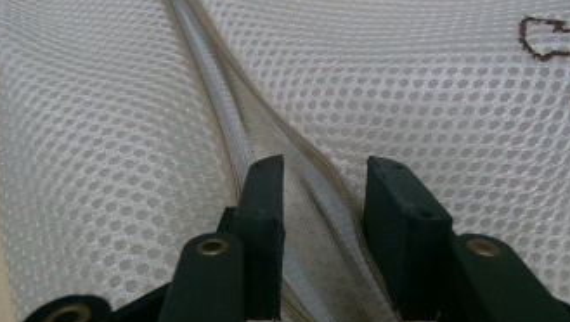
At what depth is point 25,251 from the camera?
0.098 meters

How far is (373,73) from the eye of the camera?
102mm

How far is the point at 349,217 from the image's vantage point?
0.308ft

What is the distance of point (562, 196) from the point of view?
10.1 centimetres

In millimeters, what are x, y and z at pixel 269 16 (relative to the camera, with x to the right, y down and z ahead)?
(-5, -48, 126)

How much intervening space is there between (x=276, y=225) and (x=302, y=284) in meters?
0.026

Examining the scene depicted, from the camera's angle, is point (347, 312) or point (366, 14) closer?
point (347, 312)

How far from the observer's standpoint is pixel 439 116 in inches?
4.06

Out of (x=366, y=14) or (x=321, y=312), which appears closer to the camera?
(x=321, y=312)

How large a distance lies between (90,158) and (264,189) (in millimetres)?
51

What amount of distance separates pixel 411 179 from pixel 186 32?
3.49 inches

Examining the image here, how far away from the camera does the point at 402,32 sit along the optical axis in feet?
0.417

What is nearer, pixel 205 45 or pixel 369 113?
pixel 369 113

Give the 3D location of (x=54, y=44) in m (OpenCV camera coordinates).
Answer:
(-0.079, -0.040, 0.129)

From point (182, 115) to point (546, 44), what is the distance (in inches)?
4.28

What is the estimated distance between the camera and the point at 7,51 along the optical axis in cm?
12.7

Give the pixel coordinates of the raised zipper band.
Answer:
(307,172)

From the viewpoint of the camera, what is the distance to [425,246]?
7.1 cm
